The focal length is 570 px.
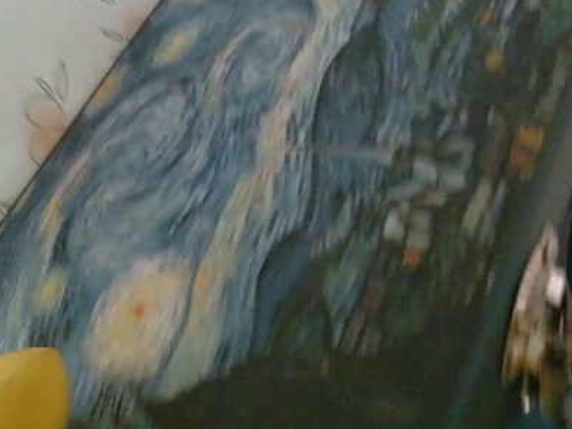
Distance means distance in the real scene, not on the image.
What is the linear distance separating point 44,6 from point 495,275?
0.135m

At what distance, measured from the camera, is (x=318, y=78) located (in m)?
0.115

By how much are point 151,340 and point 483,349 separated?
0.057 metres

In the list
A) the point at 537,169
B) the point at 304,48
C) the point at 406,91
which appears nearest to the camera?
the point at 537,169

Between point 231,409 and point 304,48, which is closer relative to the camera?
point 231,409

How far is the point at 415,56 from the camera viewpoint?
0.103 m

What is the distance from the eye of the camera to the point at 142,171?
0.132 metres

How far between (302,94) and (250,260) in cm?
3.8

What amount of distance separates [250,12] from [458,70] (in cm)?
6.5

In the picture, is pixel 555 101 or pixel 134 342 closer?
pixel 555 101

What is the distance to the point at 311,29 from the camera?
0.125 metres

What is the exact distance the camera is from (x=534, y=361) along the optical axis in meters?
0.083

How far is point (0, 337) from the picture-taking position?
0.422 feet

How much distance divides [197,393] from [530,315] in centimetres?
5.1

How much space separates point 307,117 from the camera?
11.2cm

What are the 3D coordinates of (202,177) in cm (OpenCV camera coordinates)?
(-1.7, -0.8, 12.0)

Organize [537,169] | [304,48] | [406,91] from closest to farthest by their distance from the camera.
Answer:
[537,169], [406,91], [304,48]

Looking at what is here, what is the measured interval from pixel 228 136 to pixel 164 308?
3.9 centimetres

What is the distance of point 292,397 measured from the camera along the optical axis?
81mm

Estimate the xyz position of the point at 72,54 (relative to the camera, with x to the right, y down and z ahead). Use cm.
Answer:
(-6.0, -4.5, 15.7)

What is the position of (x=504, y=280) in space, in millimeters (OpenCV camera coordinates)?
(29, 9, 75)

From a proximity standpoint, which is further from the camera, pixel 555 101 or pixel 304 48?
pixel 304 48

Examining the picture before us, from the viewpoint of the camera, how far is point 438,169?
8.8cm
